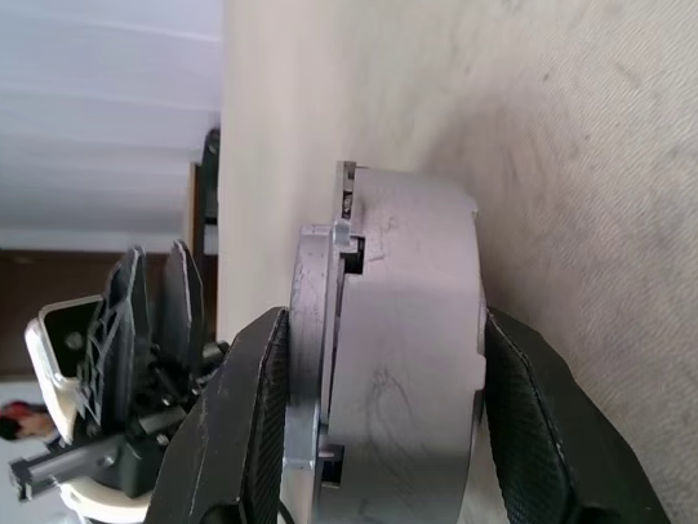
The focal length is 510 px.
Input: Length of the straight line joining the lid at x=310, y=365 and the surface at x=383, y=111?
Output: 5.8 inches.
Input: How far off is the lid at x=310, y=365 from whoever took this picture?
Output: 3.6 inches.
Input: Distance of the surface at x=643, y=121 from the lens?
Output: 3.6 inches.
